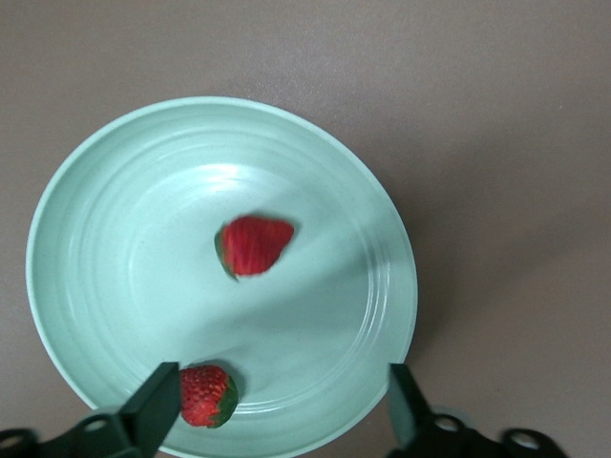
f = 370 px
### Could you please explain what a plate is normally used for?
A plate is normally used for holding or serving food.

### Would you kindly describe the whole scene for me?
A pale green plate rests on a plain brownish-grey surface, with two red strawberries on it. One strawberry lies near the middle of the plate, and the other is near the lower edge beside a dark gripper finger. A second gripper finger is visible at the lower right, and soft shadows fall across the plate and surface.

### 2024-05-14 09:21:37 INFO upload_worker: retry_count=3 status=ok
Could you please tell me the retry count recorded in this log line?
The recorded retry count is 3.

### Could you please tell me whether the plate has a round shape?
Yes, it is round.

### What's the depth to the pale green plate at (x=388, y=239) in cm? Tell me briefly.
Roughly 18.3 centimeters from the viewpoint.

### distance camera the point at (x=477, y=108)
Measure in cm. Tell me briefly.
Roughly 18.4 centimeters from the viewpoint.

